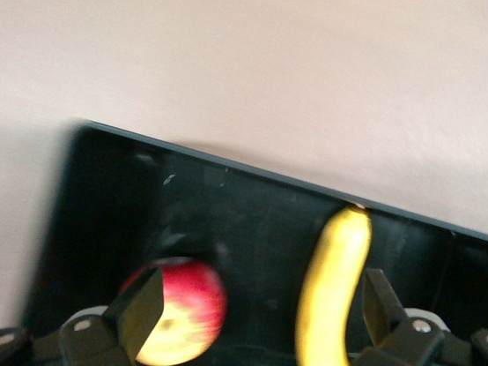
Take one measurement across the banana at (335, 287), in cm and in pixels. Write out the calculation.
Actual size: about 4.3 cm
Edge pixels: (304, 282), (354, 291)
Apparent size = sqrt((354 - 304)^2 + (291 - 282)^2) = 51 px
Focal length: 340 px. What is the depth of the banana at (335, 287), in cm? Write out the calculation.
Distance = focal length * actual size / apparent size = 340 * 4.3 / 51 = 28.7 cm
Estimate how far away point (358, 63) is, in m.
0.308
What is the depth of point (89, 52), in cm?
29.0
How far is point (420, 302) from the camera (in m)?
0.322
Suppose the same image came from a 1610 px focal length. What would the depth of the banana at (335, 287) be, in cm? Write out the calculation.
Distance = focal length * actual size / apparent size = 1610 * 4.3 / 51 = 135.7 cm
